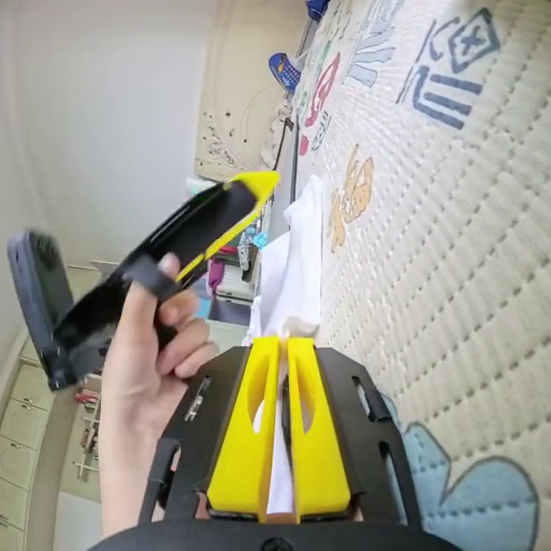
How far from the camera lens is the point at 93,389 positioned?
11.233 feet

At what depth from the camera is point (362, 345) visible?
229 mm

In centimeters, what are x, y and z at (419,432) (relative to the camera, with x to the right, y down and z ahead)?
(8.5, 8.5, 12.2)

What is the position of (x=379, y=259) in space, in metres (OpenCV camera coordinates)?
(0.093, -0.017, 0.232)

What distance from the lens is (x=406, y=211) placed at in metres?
0.20

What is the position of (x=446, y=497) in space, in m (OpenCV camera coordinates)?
(0.088, 0.104, 0.085)

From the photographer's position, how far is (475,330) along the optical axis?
10.9cm

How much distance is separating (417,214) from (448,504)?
186 mm

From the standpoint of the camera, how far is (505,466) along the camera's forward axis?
65mm

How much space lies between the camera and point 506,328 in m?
0.09

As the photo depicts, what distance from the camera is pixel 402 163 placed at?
217mm

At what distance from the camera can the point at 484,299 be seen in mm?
108

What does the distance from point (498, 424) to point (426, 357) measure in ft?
0.21

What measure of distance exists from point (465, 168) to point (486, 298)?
0.266ft

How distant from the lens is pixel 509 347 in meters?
0.09
